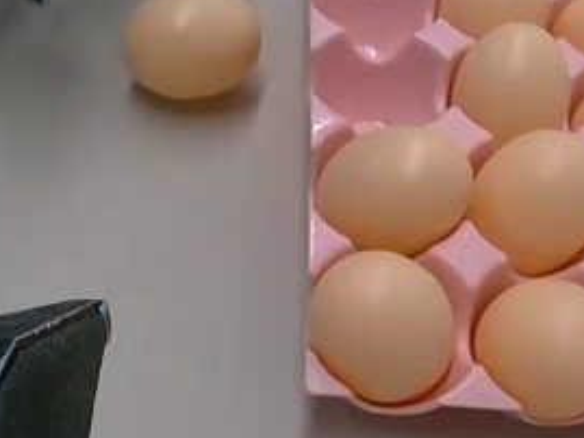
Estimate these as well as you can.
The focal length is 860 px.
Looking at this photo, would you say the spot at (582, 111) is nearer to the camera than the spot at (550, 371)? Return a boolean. false
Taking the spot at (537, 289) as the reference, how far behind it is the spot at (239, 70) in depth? 2.8 inches
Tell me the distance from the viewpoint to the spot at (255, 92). 13.1 inches
